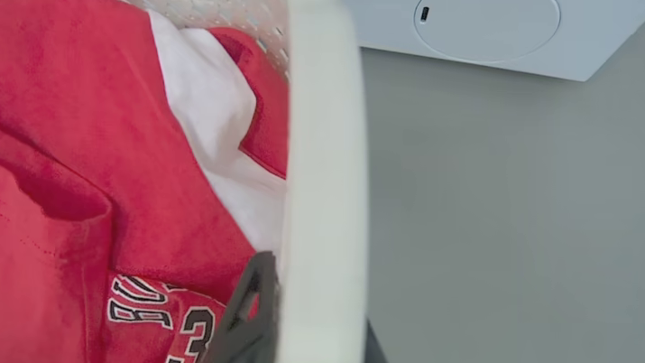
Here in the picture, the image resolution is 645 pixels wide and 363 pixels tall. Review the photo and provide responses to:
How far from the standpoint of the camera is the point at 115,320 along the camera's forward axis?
15.3 centimetres

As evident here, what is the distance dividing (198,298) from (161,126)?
2.42 inches

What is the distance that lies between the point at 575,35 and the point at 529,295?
0.175 metres

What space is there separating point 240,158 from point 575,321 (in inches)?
10.03

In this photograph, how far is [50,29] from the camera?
0.160 metres

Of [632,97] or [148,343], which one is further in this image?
[632,97]

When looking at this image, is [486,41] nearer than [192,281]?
No

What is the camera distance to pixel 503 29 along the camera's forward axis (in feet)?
1.038

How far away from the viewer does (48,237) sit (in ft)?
0.474

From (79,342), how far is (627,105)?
0.366 m

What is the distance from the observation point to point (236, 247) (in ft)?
0.503

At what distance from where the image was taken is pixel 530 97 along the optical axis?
0.338 m

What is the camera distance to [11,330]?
0.494 feet

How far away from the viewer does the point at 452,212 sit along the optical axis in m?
0.320

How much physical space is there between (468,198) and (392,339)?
11.1 cm

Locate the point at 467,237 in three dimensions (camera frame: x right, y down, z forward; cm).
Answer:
(9.9, 3.9, 31.6)

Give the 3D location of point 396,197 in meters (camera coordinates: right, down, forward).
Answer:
(0.052, 0.012, 0.324)

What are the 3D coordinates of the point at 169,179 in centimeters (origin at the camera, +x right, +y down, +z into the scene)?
(-5.4, -0.1, 15.4)

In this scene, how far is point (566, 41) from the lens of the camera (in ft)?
1.030

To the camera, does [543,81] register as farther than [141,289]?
Yes
